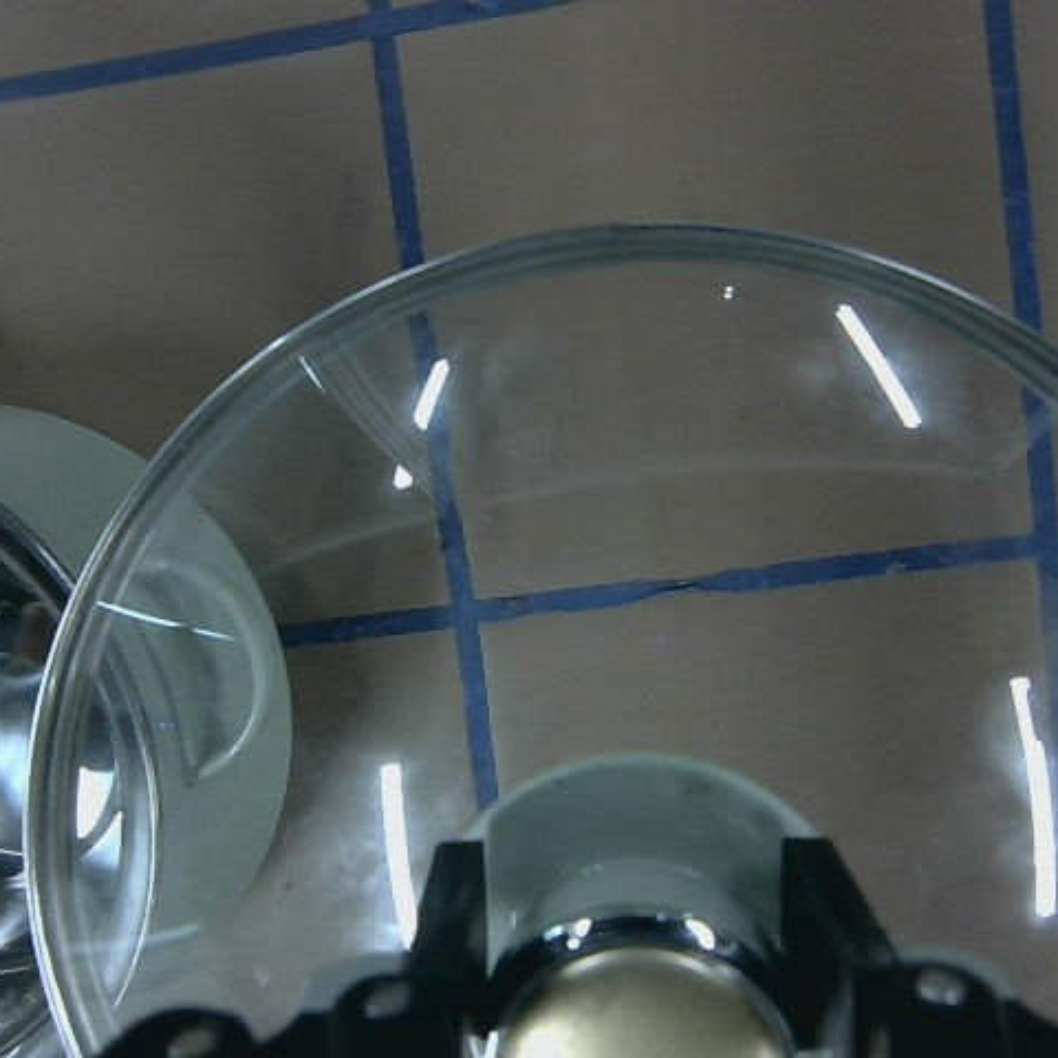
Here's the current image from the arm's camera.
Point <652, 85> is 0 cm above the work surface.
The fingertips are 26 cm off the work surface.
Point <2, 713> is 4 cm above the work surface.
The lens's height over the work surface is 41 cm.
